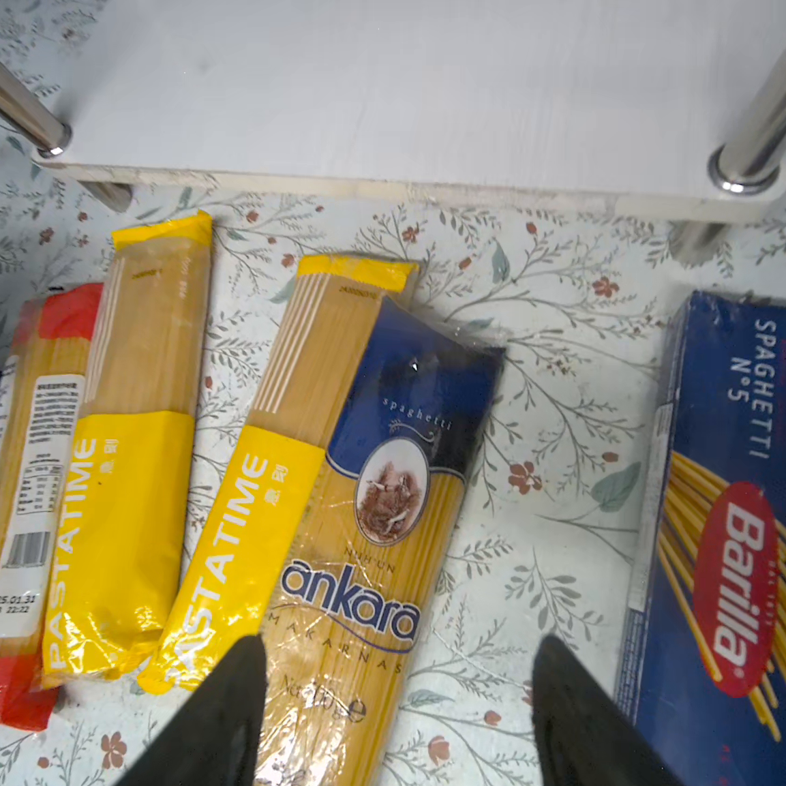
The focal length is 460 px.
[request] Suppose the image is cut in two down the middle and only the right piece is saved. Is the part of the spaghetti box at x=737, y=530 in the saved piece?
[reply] yes
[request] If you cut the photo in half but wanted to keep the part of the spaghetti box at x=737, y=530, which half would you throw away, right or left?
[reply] left
